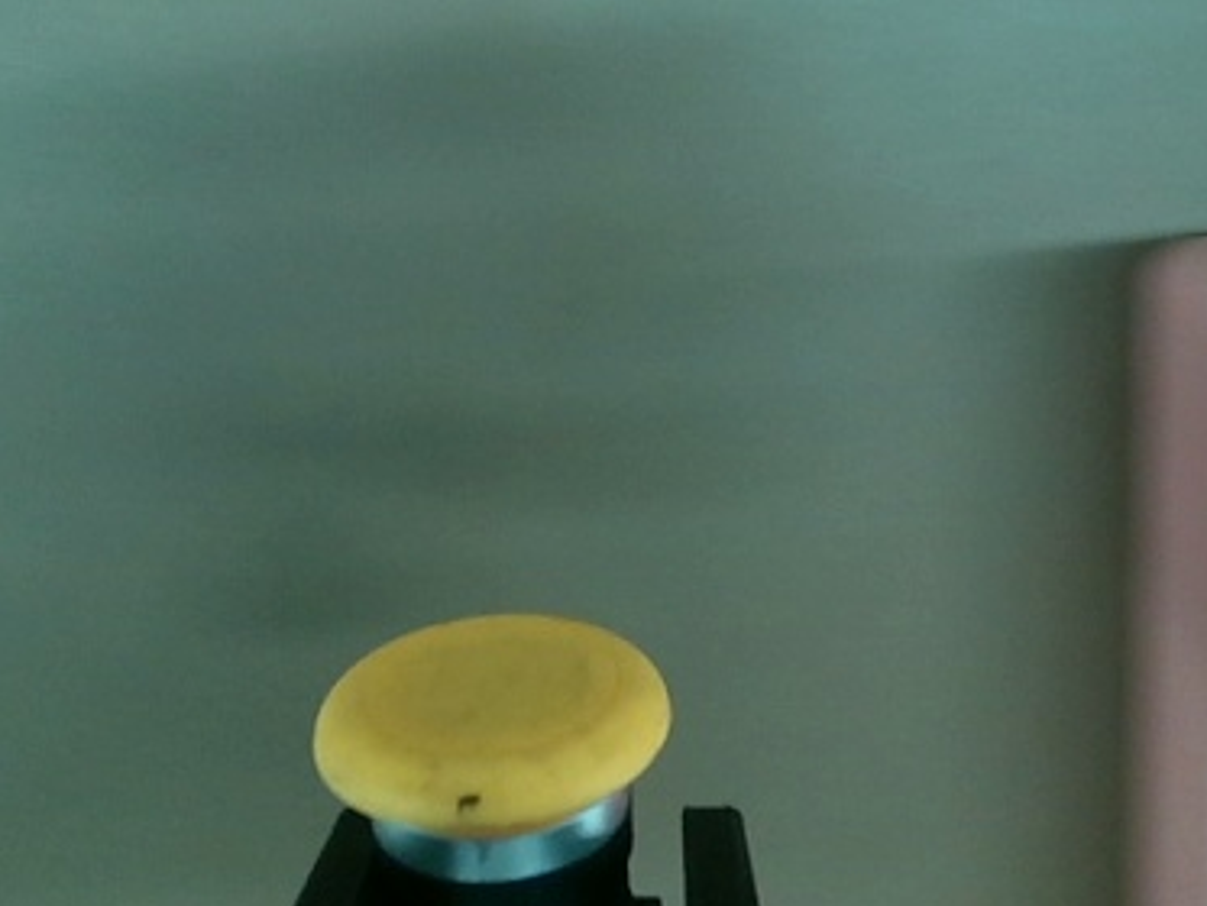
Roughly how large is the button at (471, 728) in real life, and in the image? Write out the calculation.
True size ≈ 4.0 cm
Opposite edges: (315, 728), (668, 728)
Size in the image = 668 − 315 = 353 px
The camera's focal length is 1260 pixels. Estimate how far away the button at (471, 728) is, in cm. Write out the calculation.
Depth = focal length × true size / size in the image = 1260 × 4.0 / 353 = 14.3 cm
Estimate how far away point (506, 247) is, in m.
0.358
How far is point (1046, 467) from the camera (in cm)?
36.3
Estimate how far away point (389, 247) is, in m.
0.361
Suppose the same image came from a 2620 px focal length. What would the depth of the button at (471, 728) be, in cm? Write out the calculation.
Depth = focal length × true size / size in the image = 2620 × 4.0 / 353 = 29.7 cm
